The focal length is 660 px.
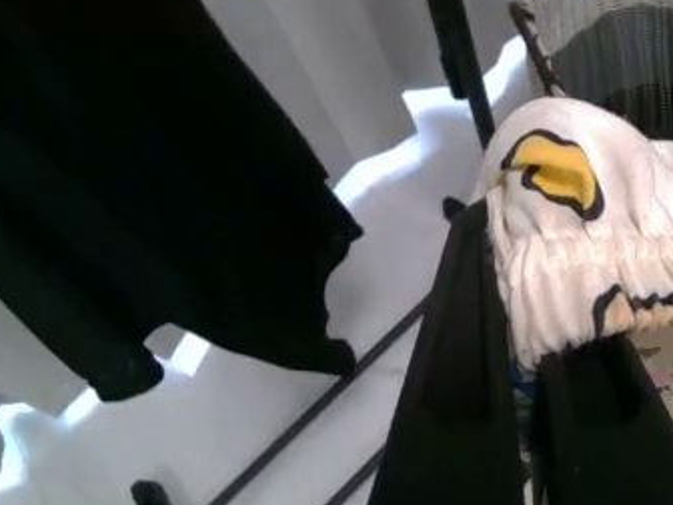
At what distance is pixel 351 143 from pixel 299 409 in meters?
0.510

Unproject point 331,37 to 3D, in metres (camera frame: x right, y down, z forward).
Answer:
(-0.005, -0.365, 1.104)

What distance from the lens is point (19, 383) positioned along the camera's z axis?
46.52 inches

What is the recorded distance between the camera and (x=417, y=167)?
1286 millimetres

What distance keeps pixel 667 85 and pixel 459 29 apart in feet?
1.773

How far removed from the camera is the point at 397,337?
111.2cm

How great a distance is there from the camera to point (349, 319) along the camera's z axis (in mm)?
1166

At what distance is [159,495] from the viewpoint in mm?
1095

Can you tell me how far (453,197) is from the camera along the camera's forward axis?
1192mm

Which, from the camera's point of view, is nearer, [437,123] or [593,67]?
[593,67]

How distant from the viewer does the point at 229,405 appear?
115.8 centimetres

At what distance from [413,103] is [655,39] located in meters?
0.488

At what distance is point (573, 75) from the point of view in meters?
0.983

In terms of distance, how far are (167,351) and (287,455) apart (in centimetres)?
32.3

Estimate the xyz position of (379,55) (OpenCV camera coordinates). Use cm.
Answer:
(8.0, -35.7, 116.5)

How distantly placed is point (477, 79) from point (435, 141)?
1.831ft

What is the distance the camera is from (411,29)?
3.909 feet

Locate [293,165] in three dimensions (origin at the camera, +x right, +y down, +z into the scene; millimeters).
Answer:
(-43, -95, 717)

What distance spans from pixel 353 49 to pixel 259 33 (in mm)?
176
